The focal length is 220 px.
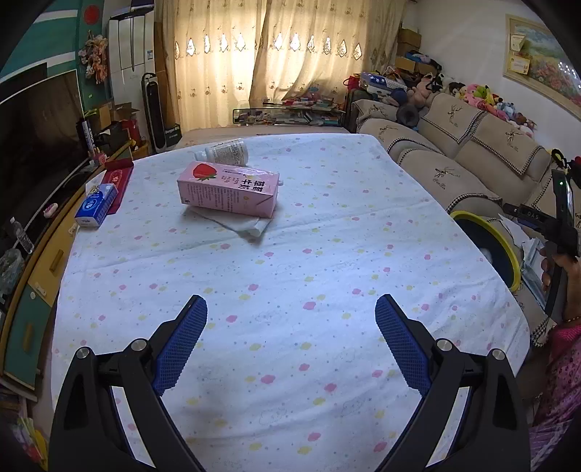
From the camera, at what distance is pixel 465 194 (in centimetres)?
88.9

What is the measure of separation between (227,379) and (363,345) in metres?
0.114

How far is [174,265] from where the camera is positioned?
0.695ft

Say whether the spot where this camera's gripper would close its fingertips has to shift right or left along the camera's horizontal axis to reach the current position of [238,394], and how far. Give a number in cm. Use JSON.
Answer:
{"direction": "left", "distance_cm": 3.7}

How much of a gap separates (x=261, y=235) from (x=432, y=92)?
2549 mm

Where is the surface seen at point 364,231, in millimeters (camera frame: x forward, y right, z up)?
(268, 95, 9)

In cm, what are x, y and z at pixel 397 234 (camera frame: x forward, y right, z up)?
(26.9, 14.3, 0.6)

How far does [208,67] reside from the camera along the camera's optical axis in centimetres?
194.4

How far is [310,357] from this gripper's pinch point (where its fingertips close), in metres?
0.069

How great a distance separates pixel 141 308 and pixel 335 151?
0.419m

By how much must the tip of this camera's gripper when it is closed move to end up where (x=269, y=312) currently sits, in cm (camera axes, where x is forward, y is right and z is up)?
(5.6, -1.6, -2.9)

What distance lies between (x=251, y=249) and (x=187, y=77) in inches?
113.41

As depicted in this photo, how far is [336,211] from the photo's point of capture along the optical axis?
29.2 cm

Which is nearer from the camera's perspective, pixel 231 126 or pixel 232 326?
pixel 232 326

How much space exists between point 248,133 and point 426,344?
2.279m

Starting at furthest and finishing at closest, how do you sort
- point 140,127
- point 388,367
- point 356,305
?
1. point 140,127
2. point 356,305
3. point 388,367

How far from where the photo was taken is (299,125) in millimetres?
2261

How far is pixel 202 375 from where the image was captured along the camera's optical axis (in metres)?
0.141

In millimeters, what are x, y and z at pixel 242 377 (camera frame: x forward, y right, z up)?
(144, -35, -105)

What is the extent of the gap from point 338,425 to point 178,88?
121.80 inches

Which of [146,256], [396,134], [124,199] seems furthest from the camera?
[396,134]

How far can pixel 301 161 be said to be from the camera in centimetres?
38.6

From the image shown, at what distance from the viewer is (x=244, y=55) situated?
1.946 meters

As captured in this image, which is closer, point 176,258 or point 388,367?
point 388,367

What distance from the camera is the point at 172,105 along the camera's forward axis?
208.5 cm

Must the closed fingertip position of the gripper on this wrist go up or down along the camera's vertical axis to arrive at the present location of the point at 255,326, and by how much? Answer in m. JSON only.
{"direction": "down", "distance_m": 0.038}
